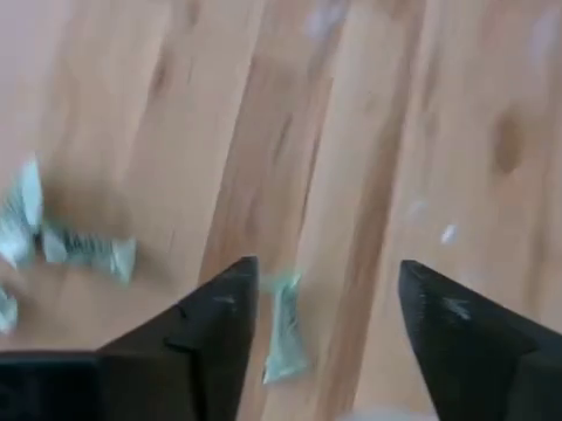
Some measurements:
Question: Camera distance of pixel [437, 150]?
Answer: 21 cm.

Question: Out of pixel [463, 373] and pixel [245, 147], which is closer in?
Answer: Pixel [463, 373].

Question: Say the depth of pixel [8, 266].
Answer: 17 cm.

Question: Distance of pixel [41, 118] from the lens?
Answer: 18 cm.

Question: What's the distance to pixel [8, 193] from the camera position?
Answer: 17 cm.

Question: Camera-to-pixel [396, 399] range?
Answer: 19 cm.

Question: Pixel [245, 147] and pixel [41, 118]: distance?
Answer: 9 cm.

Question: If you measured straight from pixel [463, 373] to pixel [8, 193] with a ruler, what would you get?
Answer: 19 cm.

